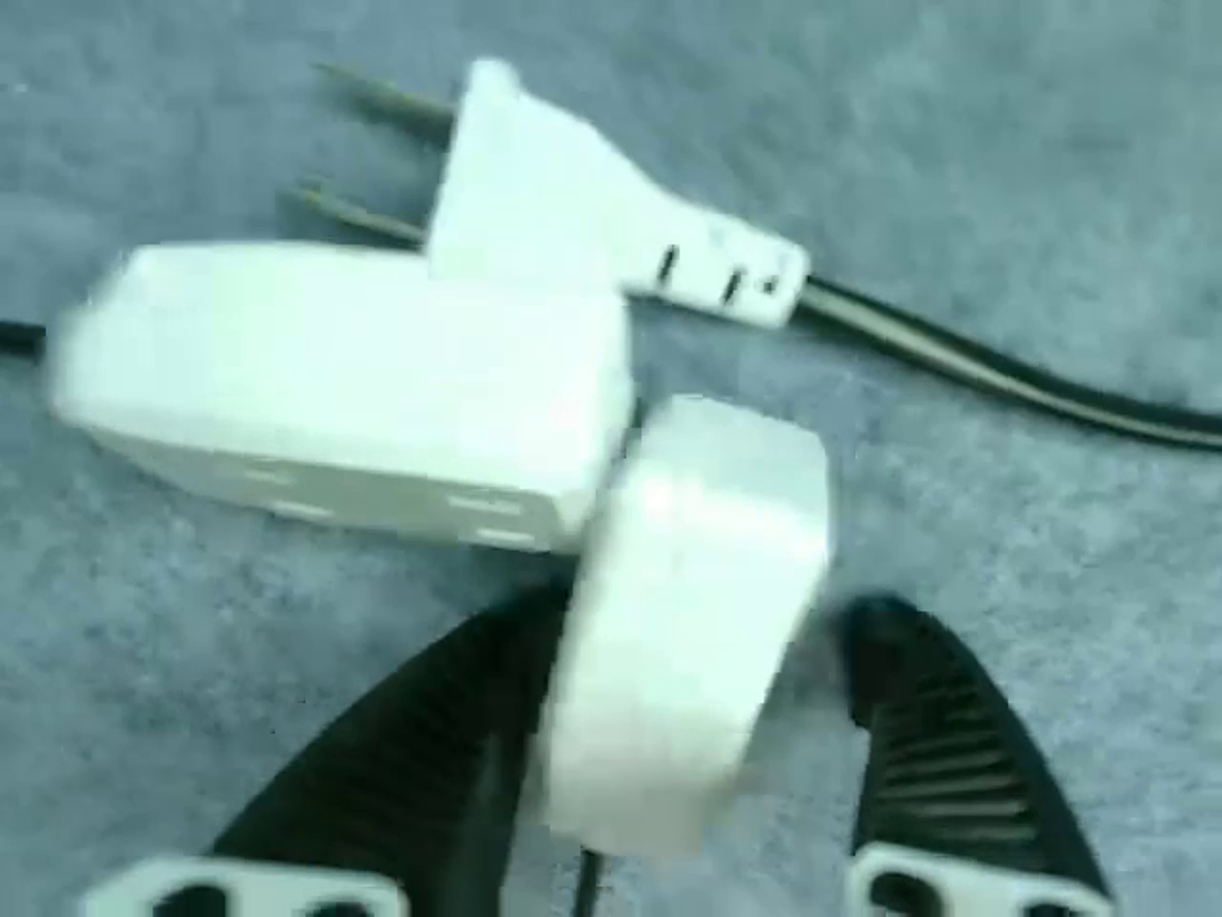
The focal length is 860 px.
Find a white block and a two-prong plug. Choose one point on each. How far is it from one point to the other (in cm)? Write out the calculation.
White block: at (688, 556), depth: about 9.9 cm
Two-prong plug: at (571, 201), depth: about 9.7 cm
Offset across the image: about 4.2 cm
Depth offset = 9.9 - 9.7 = 0.2 cm
Distance = sqrt(offset across the image^2 + depth offset^2) = sqrt(4.2^2 + 0.2^2) = 4.2 cm
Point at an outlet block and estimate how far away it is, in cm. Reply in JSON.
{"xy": [344, 390], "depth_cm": 9.3}
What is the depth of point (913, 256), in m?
0.11
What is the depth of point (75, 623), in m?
0.14
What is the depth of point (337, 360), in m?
0.09
